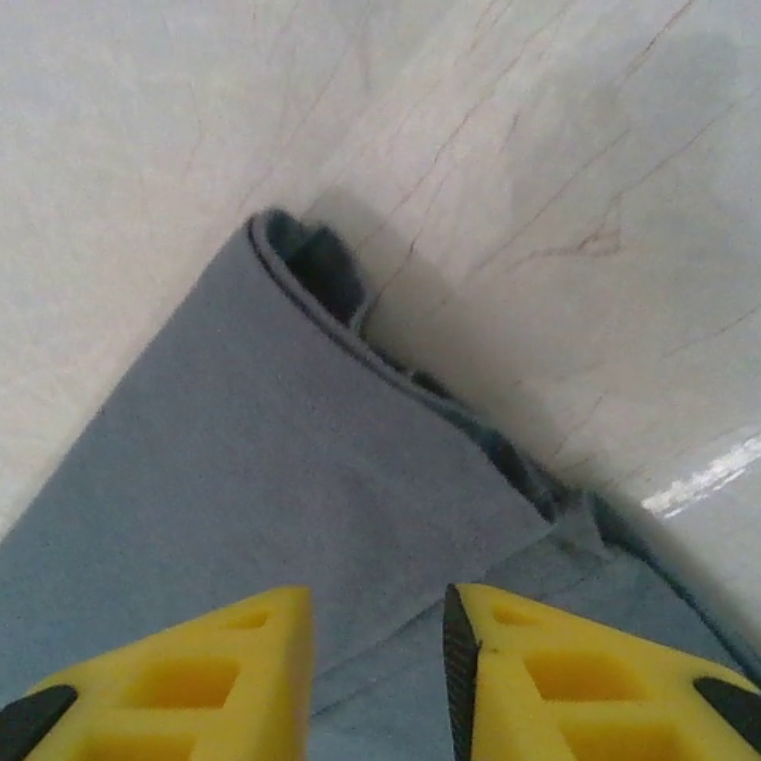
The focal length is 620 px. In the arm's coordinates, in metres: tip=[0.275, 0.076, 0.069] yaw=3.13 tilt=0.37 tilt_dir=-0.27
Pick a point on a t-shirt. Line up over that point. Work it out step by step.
T-shirt: pixel (297, 476)
Spot straight below the gripper: (452, 475)
Gap right in the image ≈ -0.037 m
Gap up in the image ≈ -0.007 m
Image right, in the arm's axes = (cos(yaw), sin(yaw)) = (cos(3.13), sin(3.13)) = (-1.000, 0.012)
Image up, in the arm's axes = (-sin(yaw), cos(yaw)) = (-0.012, -1.000)
Move = gap right × image right + gap up × image up = -0.037 × (-1.000, 0.012) + (-0.007) × (-0.012, -1.000) = (0.037, 0.007) m
New position = tip + move = (0.275, 0.076) + (0.037, 0.007) = (0.312, 0.083) m
Distance to move = √(0.037² + 0.007²) = 0.038 m
Lined up before moving (within 0.02 m)? 0.038 ≥ 0.02, so no
